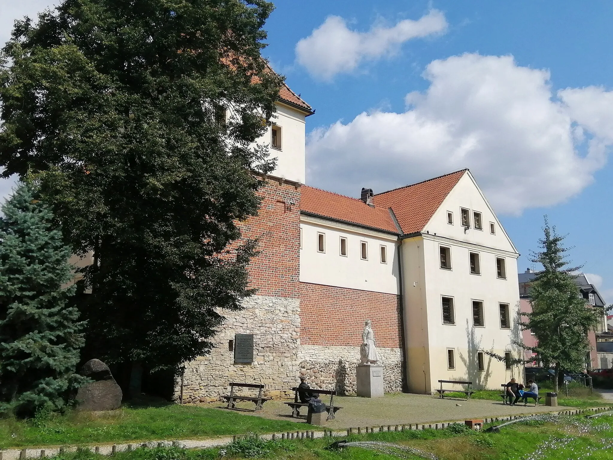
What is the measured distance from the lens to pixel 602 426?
16.2m

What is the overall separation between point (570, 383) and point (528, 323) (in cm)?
403

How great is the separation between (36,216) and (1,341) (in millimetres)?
2712

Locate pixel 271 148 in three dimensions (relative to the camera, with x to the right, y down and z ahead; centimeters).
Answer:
(-128, -299, 2128)

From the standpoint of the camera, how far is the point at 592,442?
14.2 m

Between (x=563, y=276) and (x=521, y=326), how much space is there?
4749 mm

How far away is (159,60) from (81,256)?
5.83 m

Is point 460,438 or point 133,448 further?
point 460,438

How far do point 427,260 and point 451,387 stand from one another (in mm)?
6032

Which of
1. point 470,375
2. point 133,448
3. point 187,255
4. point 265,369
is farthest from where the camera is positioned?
point 470,375

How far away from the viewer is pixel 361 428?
1225 cm

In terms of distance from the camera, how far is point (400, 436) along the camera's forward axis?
12.1 meters

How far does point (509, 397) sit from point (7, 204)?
62.7 feet

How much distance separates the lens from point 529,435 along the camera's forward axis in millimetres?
13914

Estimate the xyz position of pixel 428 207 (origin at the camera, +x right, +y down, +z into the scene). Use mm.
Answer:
(6309, -1172, 30094)

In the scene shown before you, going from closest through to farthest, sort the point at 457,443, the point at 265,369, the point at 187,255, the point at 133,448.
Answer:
the point at 133,448 < the point at 457,443 < the point at 187,255 < the point at 265,369

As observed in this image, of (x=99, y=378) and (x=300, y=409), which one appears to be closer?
(x=99, y=378)

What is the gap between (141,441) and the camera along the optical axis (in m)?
10.2

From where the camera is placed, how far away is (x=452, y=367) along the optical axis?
27.8m

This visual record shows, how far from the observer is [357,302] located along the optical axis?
25844 millimetres

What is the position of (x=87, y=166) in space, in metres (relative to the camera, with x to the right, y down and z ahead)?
(-5.28, -1.53, 14.02)

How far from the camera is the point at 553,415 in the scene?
1717cm

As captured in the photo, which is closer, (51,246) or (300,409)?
(51,246)
